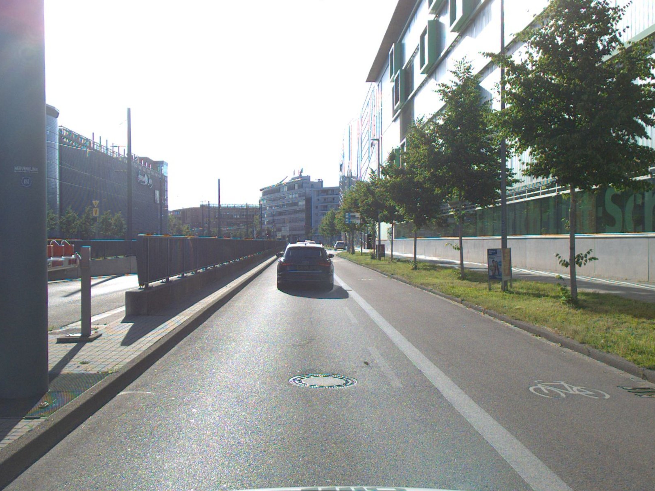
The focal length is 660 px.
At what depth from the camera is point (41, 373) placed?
605cm

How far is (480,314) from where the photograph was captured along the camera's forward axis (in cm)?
1414

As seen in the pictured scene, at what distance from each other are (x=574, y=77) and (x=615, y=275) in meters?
10.7

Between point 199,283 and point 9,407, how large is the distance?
13.0 m

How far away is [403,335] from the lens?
10.9m

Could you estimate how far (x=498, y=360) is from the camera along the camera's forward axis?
8.73 meters

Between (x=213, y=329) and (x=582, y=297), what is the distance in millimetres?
8782

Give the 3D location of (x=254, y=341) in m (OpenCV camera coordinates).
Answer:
(-1.12, 1.40, 10.12)

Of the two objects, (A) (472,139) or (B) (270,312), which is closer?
(B) (270,312)

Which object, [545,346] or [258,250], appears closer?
[545,346]

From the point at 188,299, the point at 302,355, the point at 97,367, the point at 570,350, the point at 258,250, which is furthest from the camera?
the point at 258,250

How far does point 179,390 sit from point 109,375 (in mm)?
733

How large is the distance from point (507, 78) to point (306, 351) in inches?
328

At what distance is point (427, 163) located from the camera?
22959 millimetres

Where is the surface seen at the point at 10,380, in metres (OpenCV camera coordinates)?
(-2.88, 1.17, 5.96)

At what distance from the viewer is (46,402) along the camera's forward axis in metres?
5.67

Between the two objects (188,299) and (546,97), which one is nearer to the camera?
(546,97)

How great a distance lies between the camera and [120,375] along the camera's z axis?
6894mm

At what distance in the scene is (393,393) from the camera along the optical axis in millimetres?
6716

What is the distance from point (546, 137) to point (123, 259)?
31720 mm

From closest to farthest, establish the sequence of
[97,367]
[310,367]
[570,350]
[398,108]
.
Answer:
1. [97,367]
2. [310,367]
3. [570,350]
4. [398,108]

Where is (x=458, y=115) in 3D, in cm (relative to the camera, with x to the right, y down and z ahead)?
(469, -444, 2364)

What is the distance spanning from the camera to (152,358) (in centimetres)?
822
